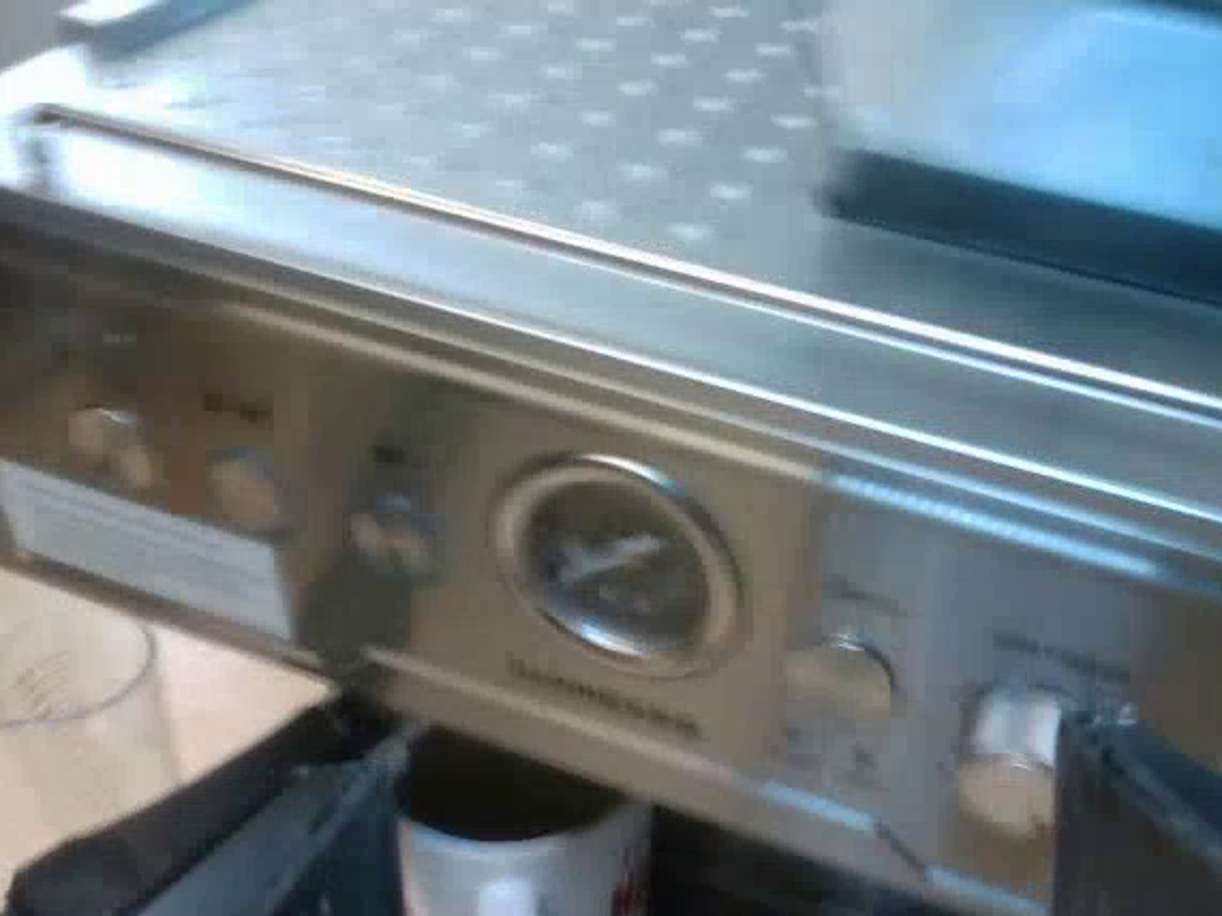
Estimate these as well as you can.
If the only one of the gauge and the mug left unmoved is the one nearest the lens, is the mug left unmoved?
No.
To place a cup beside the round button at (839,675) on the side away from the gauge, should it go right or left of the round button at (839,675) in the image?
Right.
To describe the round button at (839,675) compared to the gauge in real life, which word is accurate, smaller or bigger?
Smaller.
Looking from the camera, should the label 'the gauge is on the left of the round button at (839,675)' be rejected?
No.
Which item needs only a narrow doorway for the arm to carry it through, the gauge or the round button at (839,675)?
The round button.
